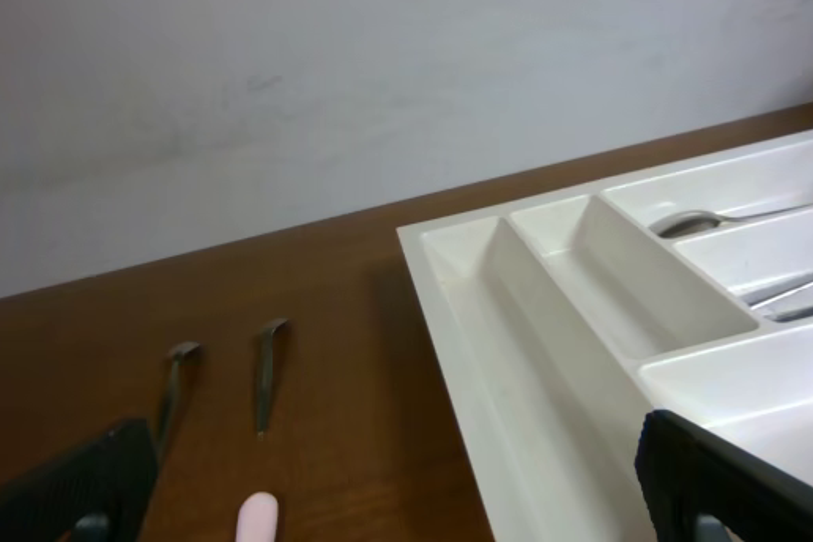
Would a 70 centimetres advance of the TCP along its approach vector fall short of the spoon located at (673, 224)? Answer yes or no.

No

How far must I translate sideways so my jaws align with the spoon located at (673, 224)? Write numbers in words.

Right twenty-four centimetres

